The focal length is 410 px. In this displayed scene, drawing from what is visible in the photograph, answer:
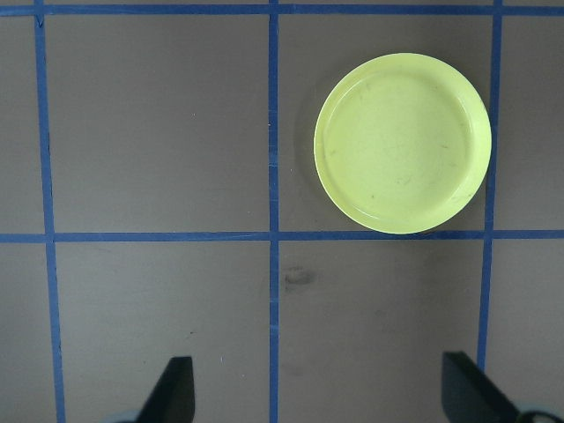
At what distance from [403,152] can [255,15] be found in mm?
212

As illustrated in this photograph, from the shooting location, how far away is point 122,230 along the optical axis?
445 mm

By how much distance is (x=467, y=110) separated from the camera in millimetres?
429

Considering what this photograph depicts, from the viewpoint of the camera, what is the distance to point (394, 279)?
45.7cm

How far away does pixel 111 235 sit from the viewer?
17.53 inches

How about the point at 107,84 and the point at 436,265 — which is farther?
the point at 436,265

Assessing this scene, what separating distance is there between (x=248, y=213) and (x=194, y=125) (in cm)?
11.1

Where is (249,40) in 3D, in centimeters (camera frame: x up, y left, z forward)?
(17.8, 3.7, 42.6)

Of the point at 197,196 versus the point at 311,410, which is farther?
the point at 311,410

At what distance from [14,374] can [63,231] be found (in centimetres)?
17.8

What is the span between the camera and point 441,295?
18.11 inches

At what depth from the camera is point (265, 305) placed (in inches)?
18.01

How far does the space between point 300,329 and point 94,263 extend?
0.239 metres

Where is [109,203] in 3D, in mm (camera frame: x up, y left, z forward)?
(9, 190, 441)

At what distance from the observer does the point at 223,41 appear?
0.425 metres

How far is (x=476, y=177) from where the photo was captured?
0.434 m

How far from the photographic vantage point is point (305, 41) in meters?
0.427

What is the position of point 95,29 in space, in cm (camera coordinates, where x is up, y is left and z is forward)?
(18.8, 19.7, 42.1)

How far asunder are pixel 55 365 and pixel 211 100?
34.5 cm

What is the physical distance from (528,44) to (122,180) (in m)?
0.458

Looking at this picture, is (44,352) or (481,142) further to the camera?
(44,352)
